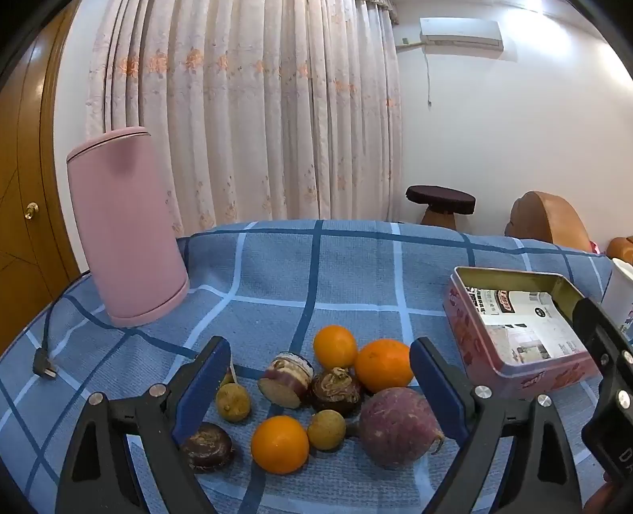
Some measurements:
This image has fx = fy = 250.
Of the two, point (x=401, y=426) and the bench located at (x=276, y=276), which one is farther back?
the bench located at (x=276, y=276)
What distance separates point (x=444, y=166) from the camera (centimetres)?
209.6 cm
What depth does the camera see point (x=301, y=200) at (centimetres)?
134.4 cm
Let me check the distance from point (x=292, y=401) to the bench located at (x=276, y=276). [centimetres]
17.6 cm
